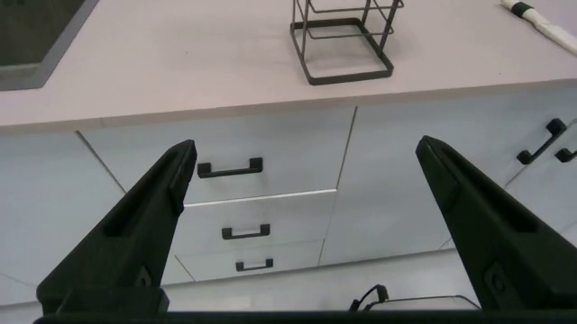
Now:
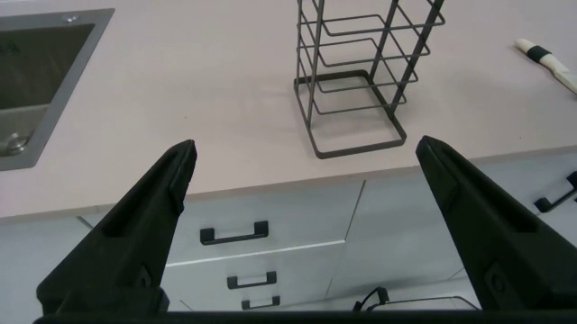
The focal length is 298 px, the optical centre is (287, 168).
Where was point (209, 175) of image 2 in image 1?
[209, 95]
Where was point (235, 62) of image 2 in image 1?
[235, 12]
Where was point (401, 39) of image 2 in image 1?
out of view
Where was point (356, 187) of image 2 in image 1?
[348, 115]
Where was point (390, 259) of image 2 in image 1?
[381, 218]
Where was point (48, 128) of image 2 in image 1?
[55, 59]
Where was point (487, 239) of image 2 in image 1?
on the gripper
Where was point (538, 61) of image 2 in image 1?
[521, 16]
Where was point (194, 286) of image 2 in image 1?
[190, 237]
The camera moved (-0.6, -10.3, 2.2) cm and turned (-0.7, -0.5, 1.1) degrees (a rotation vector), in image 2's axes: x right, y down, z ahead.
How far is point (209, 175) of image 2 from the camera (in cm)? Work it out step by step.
Match in image 1: (209, 95)
Lens distortion: small
With the camera's turn undone = (209, 95) rotated by (0.7, 0.5, -1.1) degrees = (210, 93)
Shift in y = 93 − 175 = -82 px
Pixels from centre = 93 − 168 = -75 px
Depth = (focal length × move down − pixels from centre × move ahead) ÷ shift = (298 × (-10.3) − (-75) × 2.2) ÷ (-82) = (-3069.4 − (-165)) ÷ (-82) = -2904.4 ÷ (-82) = 35.4 cm
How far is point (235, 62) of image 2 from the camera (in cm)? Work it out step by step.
Match in image 1: (235, 12)
Lens distortion: small
With the camera's turn undone = (235, 12) rotated by (0.7, 0.5, -1.1) degrees = (234, 9)
Shift in y = 9 − 62 = -53 px
Pixels from centre = 9 − 168 = -159 px
Depth = (focal length × move down − pixels from centre × move ahead) ÷ shift = (298 × (-10.3) − (-159) × 2.2) ÷ (-53) = (-3069.4 − (-349.8)) ÷ (-53) = -2719.6 ÷ (-53) = 51.3 cm
